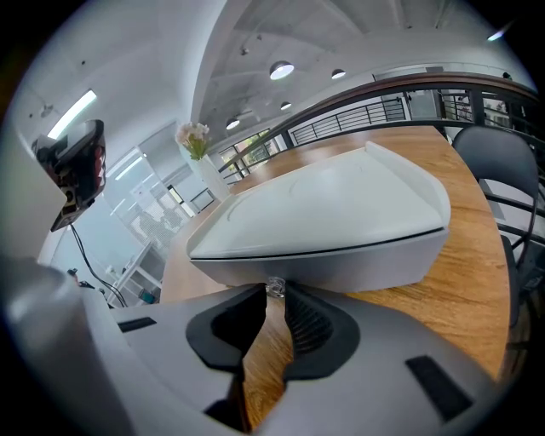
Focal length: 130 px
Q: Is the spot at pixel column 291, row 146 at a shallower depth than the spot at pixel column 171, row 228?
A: yes
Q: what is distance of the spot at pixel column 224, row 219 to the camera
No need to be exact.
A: 16 centimeters.
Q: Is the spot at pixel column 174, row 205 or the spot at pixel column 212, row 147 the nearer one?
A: Going with the spot at pixel column 174, row 205.
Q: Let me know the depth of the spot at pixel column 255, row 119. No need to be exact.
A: I'd say 530 centimeters.
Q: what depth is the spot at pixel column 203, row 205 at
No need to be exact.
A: About 482 centimeters from the camera.
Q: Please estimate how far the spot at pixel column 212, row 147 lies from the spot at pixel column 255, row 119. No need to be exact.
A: Around 246 centimeters.
